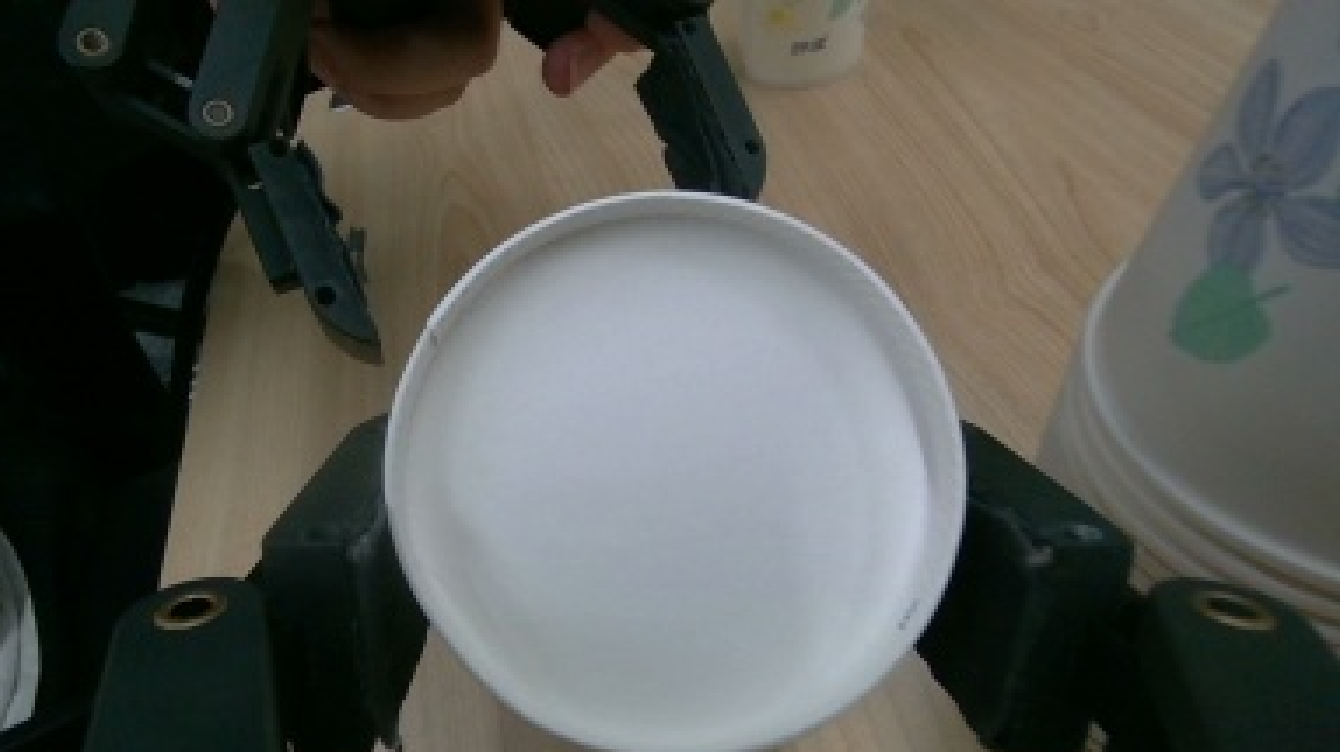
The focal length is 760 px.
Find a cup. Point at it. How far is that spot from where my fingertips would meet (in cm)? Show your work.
Where the fingertips would meet: pixel (656, 478), depth ~ 11.2 cm
Cup: pixel (680, 473), depth ~ 7.8 cm
Forward = object depth - fingertip depth = 7.8 - 11.2 = -3.4 cm
Right of the fingertips ~ 0.0 cm
Down from the fingertips ~ -0.3 cm
Distance = sqrt(forward**2 + right**2 + down**2) = sqrt((-3.4)**2 + 0.0**2 + (-0.3)**2) = 3.4 cm
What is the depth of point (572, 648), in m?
0.076
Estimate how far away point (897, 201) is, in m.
0.283
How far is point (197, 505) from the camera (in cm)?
28.5
